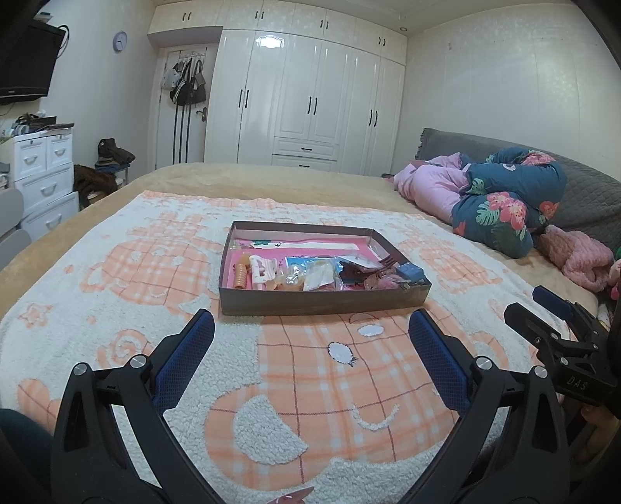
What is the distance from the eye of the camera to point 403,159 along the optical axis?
2.731m

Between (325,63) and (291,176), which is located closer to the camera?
(291,176)

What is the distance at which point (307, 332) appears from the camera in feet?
0.858

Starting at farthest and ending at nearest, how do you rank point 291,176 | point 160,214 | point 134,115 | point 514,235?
point 134,115 → point 291,176 → point 514,235 → point 160,214

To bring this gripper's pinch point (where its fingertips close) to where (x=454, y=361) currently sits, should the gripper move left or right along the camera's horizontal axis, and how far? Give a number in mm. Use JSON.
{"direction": "right", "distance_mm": 52}

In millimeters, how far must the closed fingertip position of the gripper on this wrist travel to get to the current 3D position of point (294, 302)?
154

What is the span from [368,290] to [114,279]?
365 millimetres

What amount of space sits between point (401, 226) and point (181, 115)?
3.211 metres

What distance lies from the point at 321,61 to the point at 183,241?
2.860m

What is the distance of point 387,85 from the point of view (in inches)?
97.51

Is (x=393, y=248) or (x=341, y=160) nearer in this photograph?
(x=393, y=248)

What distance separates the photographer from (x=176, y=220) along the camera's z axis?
49.7 centimetres

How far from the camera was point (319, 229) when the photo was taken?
1.629 ft

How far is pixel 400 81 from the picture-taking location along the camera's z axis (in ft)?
8.124

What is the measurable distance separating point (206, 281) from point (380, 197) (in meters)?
1.013

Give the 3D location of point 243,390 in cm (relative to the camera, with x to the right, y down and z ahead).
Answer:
(-5.7, 12.5, 17.5)

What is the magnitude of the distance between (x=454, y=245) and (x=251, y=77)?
8.774ft

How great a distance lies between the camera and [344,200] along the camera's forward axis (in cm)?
93.5

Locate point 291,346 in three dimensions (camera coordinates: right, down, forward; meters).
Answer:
(-0.020, 0.105, 0.237)

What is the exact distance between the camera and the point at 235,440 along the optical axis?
0.131 meters

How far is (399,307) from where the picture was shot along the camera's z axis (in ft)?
1.080

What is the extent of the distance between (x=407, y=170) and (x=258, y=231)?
1.188 meters

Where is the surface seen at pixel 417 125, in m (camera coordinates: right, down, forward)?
(1.278, -1.451, 2.395)

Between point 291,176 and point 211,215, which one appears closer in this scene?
point 211,215

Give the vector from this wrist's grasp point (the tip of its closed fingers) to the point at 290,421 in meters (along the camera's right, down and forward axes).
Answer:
(-0.016, 0.106, 0.025)

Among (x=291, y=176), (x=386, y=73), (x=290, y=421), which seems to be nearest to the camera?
(x=290, y=421)

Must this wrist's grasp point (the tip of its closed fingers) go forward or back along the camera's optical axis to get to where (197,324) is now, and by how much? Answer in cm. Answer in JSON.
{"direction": "back", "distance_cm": 4.1}
